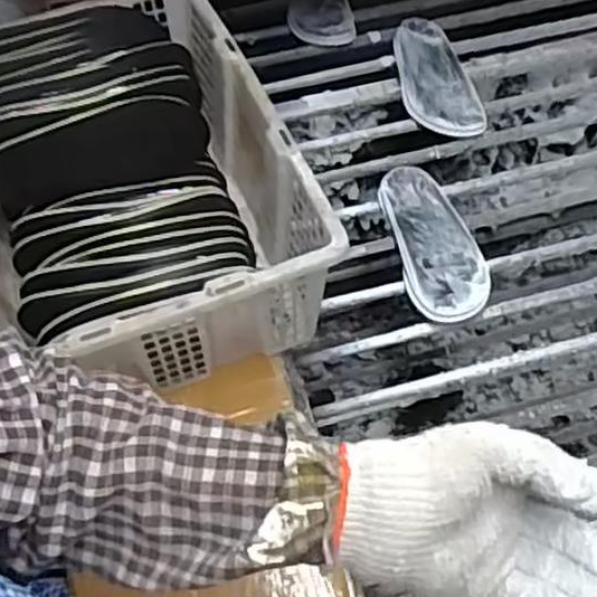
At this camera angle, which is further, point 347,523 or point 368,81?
point 368,81

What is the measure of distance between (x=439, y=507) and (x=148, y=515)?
16.1 centimetres

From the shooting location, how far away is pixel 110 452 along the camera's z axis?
17.68 inches

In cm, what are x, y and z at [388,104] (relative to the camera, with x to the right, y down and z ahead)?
(12.8, -27.7, 116.7)

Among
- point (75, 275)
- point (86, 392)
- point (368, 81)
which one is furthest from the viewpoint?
point (368, 81)

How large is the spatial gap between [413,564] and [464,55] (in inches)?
38.07

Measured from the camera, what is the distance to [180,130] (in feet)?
2.871

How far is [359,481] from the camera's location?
0.425 meters

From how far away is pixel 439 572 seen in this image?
430mm

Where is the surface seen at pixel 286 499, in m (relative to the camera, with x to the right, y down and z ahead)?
(-0.006, 0.104, 0.418)

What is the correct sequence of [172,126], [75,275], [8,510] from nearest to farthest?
[8,510], [75,275], [172,126]

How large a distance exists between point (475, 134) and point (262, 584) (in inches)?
25.89

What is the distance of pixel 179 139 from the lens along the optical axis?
0.891m

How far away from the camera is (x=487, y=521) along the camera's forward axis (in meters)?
0.446

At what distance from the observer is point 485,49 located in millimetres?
1239

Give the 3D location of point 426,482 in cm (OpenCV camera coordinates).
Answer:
(6.6, 9.5, 41.9)

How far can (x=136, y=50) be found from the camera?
0.881 metres

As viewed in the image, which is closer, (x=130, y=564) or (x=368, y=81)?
(x=130, y=564)

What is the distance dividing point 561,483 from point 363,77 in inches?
34.53

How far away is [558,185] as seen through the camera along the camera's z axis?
108.7 cm

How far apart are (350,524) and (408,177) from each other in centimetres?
66.1

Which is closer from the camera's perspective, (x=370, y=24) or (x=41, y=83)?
(x=41, y=83)

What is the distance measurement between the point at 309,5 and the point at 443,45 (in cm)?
24.5
